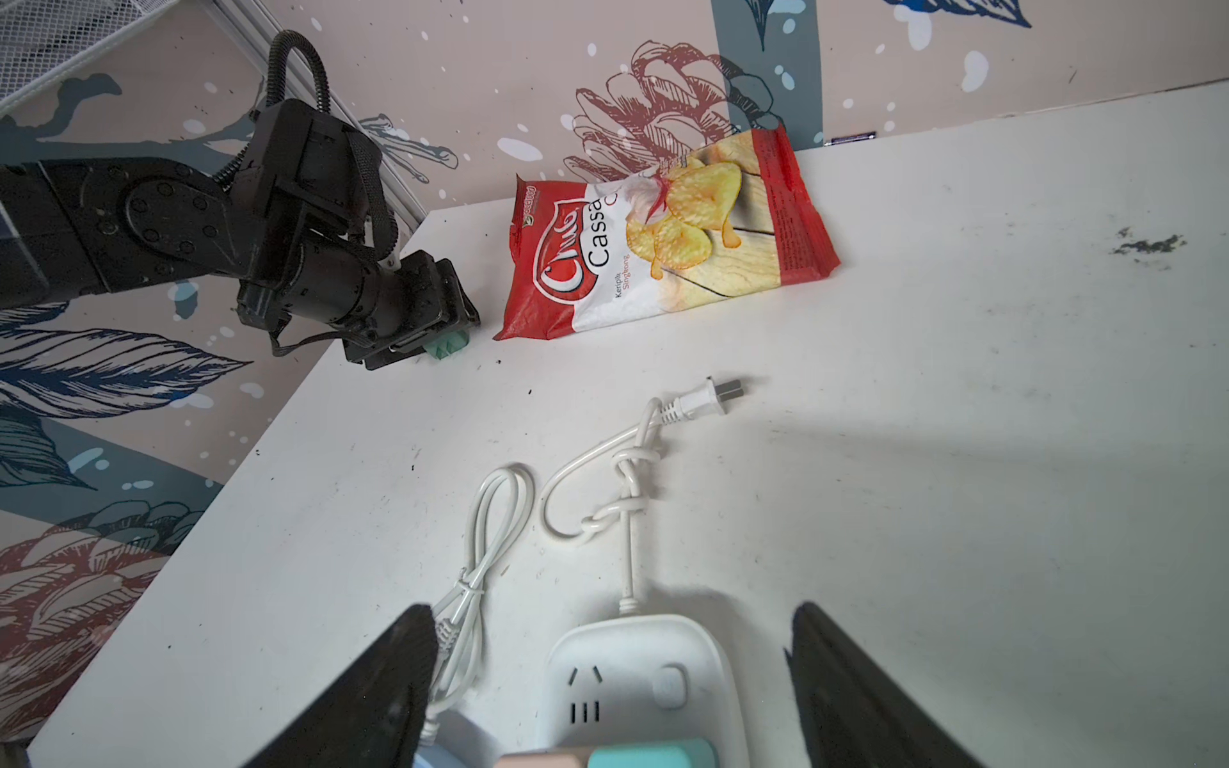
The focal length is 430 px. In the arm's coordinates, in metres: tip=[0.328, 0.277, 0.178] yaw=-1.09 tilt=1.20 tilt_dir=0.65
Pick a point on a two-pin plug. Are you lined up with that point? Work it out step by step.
Two-pin plug: pixel (705, 397)
Where the gripper would land, going straight down: (731, 690)
Error right in the picture ≈ 0.010 m (as if seen from straight overhead; perspective puts the point's pixel left of the landing spot)
Error up in the picture ≈ 0.149 m
Picture right, in the arm's axes = (cos(yaw), sin(yaw)) = (cos(-1.09), sin(-1.09)) = (0.462, -0.887)
Picture up, in the arm's axes = (-sin(yaw), cos(yaw)) = (0.887, 0.462)
Move = error right × picture right + error up × picture up = 0.010 × (0.462, -0.887) + 0.149 × (0.887, 0.462) = (0.137, 0.060) m
Target = tip + move = (0.328, 0.277) + (0.137, 0.060) = (0.465, 0.337) m
Length of the move = √(0.137² + 0.060²) = 0.150 m
Lined up (within 0.02 m)? 0.150 ≥ 0.02, so no
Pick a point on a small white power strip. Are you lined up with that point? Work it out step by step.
Small white power strip: pixel (639, 671)
Where the gripper would land, going straight down: (731, 690)
Error right in the picture ≈ -0.042 m
Error up in the picture ≈ 0.010 m
Picture right, in the arm's axes = (cos(yaw), sin(yaw)) = (cos(-1.09), sin(-1.09)) = (0.462, -0.887)
Picture up, in the arm's axes = (-sin(yaw), cos(yaw)) = (0.887, 0.462)
Move = error right × picture right + error up × picture up = -0.042 × (0.462, -0.887) + 0.010 × (0.887, 0.462) = (-0.011, 0.042) m
Target = tip + move = (0.328, 0.277) + (-0.011, 0.042) = (0.317, 0.319) m
Length of the move = √((-0.011)² + 0.042²) = 0.043 m
Lined up (within 0.02 m)? 0.043 ≥ 0.02, so no
